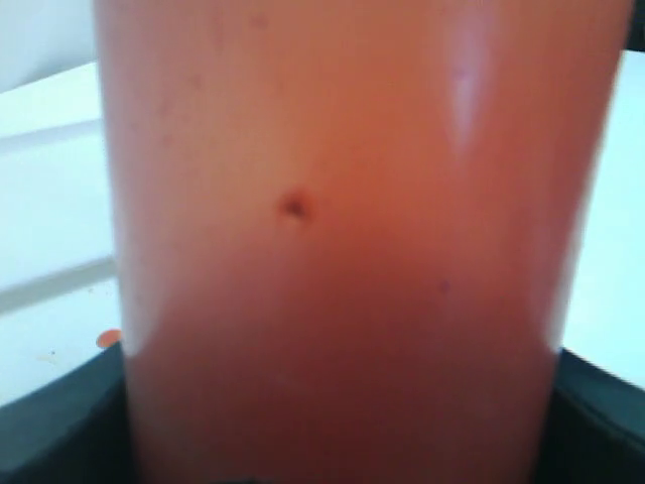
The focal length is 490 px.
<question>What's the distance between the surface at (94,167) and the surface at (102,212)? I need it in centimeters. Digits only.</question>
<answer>5.6</answer>
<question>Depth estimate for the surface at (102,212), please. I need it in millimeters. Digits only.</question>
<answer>300</answer>
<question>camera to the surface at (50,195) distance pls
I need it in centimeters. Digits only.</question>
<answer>31.2</answer>
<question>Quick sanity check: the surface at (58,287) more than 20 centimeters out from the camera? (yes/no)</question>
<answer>Yes.</answer>
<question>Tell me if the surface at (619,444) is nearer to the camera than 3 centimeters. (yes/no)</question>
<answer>No.</answer>
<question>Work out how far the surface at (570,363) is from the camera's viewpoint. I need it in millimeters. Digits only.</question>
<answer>84</answer>
